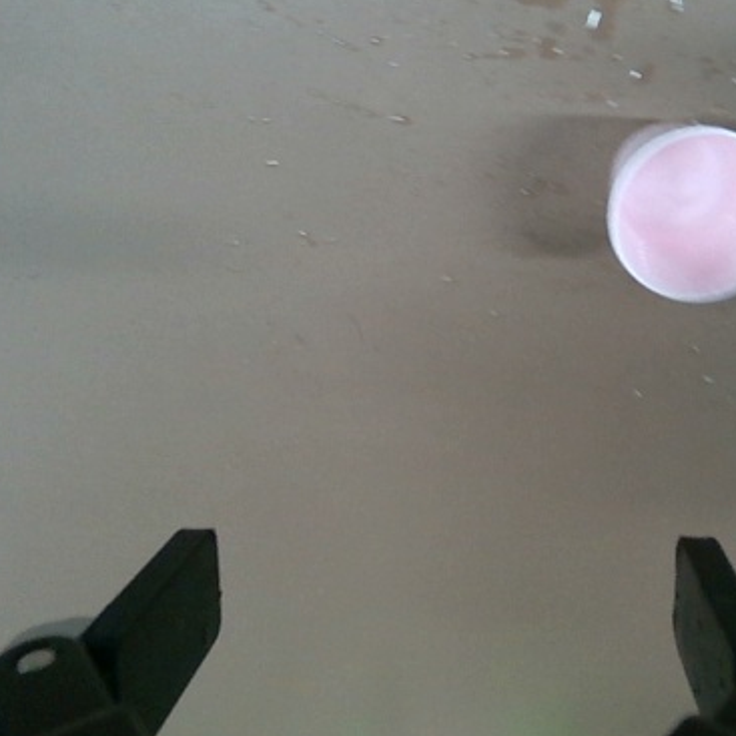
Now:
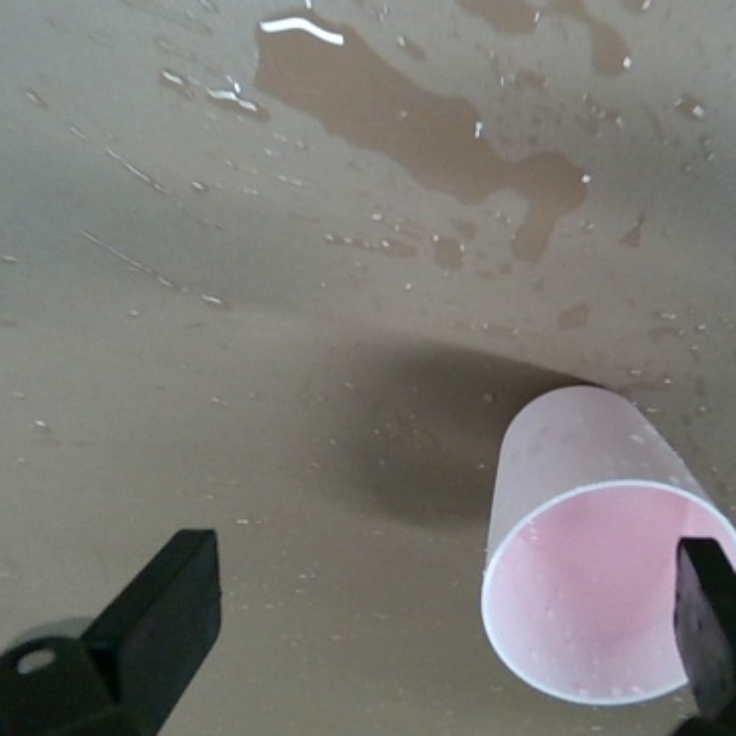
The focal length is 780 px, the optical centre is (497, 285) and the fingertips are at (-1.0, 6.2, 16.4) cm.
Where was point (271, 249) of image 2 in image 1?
[430, 73]
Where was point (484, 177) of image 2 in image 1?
out of view
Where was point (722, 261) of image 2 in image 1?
out of view
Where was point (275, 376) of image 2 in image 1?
[448, 165]
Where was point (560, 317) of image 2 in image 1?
[634, 77]
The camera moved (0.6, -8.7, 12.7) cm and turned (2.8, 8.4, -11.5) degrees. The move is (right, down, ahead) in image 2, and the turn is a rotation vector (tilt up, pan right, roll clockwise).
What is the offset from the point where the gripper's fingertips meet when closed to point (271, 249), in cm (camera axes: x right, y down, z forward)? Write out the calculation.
Same point in image 1: (430, 73)
Lens distortion: small
With the camera's turn undone = (430, 73) rotated by (-2.8, -8.4, 11.5) degrees = (355, 89)
Disparity in y = 89 - 249 = -160 px
Pixels from centre = 89 - 285 = -196 px
Depth = (focal length · move down - pixels from centre · move ahead) / disparity = (780 · (-8.7) - (-196) · 12.7) / (-160) = (-6786 - (-2489.2)) / (-160) = -4296.8 / (-160) = 26.9 cm
Right of the camera = (x - centre x) · depth / focal length = (271 - 497) · 26.9 / 780 = -7.8 cm
Down from the camera = (y - centre y) · depth / focal length = (249 - 285) · 26.9 / 780 = -1.2 cm
Offset = (right, down, depth) - fingertips = (-7.8, -1.2, 26.9) - (-1.0, 6.2, 16.4) = (-6.8, -7.4, 10.5) cm
Between the fingers? no
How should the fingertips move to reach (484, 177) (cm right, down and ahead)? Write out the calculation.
Same point in image 1: out of view, so can't triangulate
Depth ≈ 26.4 cm
Right of the camera = (x - centre x) · depth / focal length = (484 - 497) · 26.4 / 780 = -0.4 cm
Down from the camera = (y - centre y) · depth / focal length = (177 - 285) · 26.4 / 780 = -3.7 cm
Offset = (right, down, depth) - fingertips = (-0.4, -3.7, 26.4) - (-1.0, 6.2, 16.4) = (0.6, -9.9, 10.0) cm
Between the fingers? no
